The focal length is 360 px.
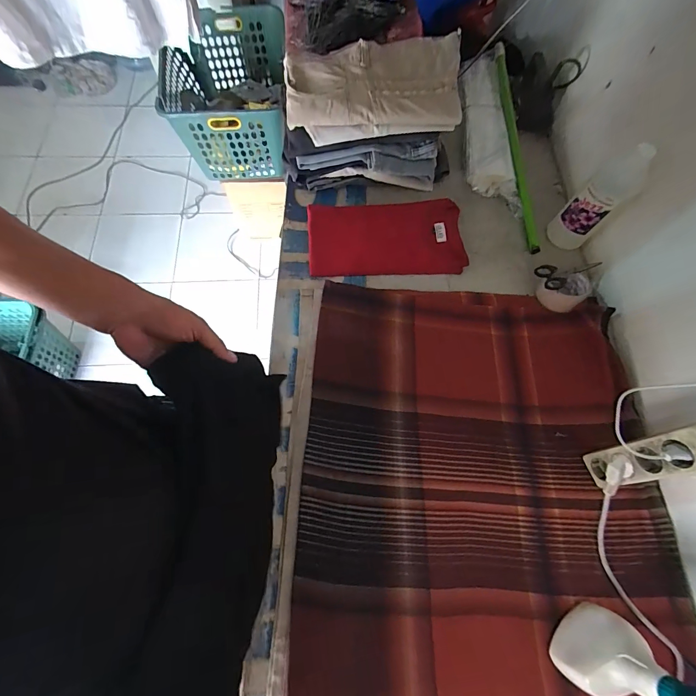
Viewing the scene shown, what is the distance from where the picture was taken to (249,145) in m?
1.23

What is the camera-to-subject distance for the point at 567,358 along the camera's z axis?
2.215 ft

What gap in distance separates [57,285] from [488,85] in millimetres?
1082

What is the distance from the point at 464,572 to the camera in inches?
21.53

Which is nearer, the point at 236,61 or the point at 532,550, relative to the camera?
the point at 532,550

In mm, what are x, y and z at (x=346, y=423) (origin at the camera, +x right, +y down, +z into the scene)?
(-3, 133, 624)

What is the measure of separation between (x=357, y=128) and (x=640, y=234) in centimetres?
58.2

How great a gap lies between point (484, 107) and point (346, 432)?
35.46 inches

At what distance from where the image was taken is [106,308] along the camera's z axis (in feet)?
1.25

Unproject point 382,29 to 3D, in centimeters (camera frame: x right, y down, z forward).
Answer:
(10.4, -96.3, 107.4)

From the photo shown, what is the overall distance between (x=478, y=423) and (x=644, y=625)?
35.9 cm

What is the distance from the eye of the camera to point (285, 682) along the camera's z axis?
0.48 meters

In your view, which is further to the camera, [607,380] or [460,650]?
[607,380]

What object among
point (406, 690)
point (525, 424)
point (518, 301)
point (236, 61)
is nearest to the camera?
point (406, 690)

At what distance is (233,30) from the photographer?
1.33 metres

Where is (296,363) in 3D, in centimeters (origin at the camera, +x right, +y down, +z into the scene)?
(-9.7, 2.8, 66.6)

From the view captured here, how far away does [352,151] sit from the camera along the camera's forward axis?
740 millimetres

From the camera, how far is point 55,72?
1940 millimetres

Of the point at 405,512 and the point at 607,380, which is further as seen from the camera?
the point at 607,380

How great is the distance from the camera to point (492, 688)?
49.1cm

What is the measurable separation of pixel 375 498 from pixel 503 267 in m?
0.55

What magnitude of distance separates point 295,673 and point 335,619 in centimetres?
8.0

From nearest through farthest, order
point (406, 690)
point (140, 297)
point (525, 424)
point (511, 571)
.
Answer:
point (140, 297)
point (406, 690)
point (511, 571)
point (525, 424)
